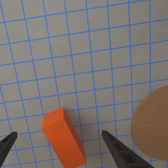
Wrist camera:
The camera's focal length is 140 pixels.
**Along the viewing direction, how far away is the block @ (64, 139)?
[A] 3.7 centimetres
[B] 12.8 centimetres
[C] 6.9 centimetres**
[B] 12.8 centimetres

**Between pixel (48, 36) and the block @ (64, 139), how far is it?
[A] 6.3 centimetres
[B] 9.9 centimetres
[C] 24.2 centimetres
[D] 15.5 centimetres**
[B] 9.9 centimetres

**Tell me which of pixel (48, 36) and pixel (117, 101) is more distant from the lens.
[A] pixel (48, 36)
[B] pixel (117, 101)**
[B] pixel (117, 101)

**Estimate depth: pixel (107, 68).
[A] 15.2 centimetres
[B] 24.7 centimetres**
[A] 15.2 centimetres

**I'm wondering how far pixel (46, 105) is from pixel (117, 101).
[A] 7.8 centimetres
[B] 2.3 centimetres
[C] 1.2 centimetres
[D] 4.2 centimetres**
[A] 7.8 centimetres

